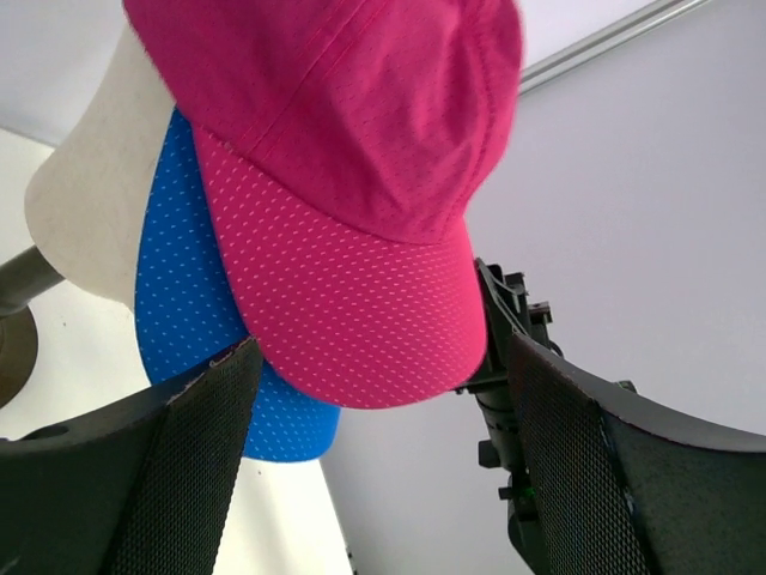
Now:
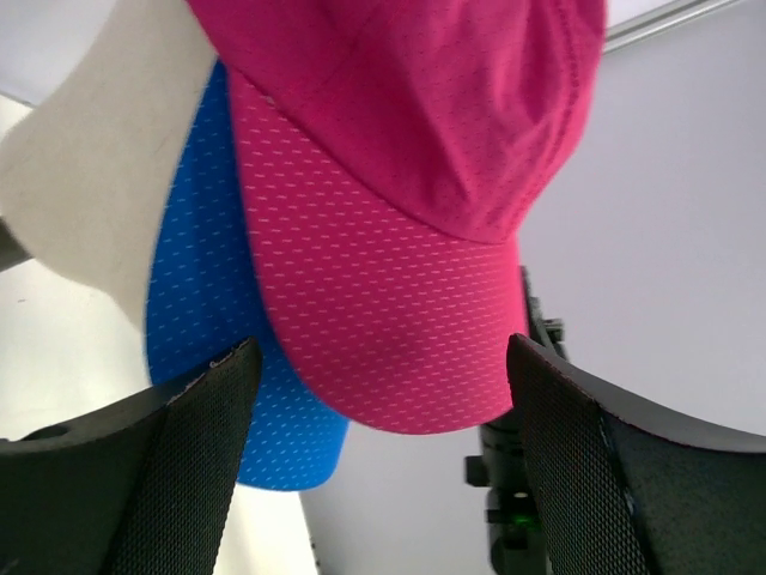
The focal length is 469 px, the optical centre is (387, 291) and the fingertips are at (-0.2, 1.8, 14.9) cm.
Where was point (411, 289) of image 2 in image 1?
[362, 288]
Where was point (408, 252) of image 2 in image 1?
[356, 257]
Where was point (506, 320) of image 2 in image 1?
[454, 307]
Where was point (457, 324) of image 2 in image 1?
[405, 313]
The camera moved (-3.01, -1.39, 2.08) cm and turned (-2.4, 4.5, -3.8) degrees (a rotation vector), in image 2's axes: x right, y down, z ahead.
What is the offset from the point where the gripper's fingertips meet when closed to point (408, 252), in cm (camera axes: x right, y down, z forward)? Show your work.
Match in image 1: (356, 257)
Lens distortion: small
Without the rotation = (356, 257) rotated by (2.4, -4.5, 3.8) degrees = (322, 234)
Shift in x = 322 − 408 = -86 px
Pixels from centre = 322 − 387 = -65 px
Depth = (focal length × move right − pixels from centre × move ahead) ÷ shift = (469 × (-3.01) − (-65) × 2.08) ÷ (-86) = (-1411.69 − (-135.2)) ÷ (-86) = -1276.49 ÷ (-86) = 14.8 cm
Right of the camera = (x − centre x) × depth ÷ focal length = (408 − 387) × 14.8 ÷ 469 = 0.7 cm
Down from the camera = (y − centre y) × depth ÷ focal length = (252 − 291) × 14.8 ÷ 469 = -1.2 cm
From the fingertips = (right, down, depth) − fingertips = (0.7, -1.2, 14.8) − (-0.2, 1.8, 14.9) = (0.9, -3.0, -0.1) cm
Would closing now pinch that exact spot? no
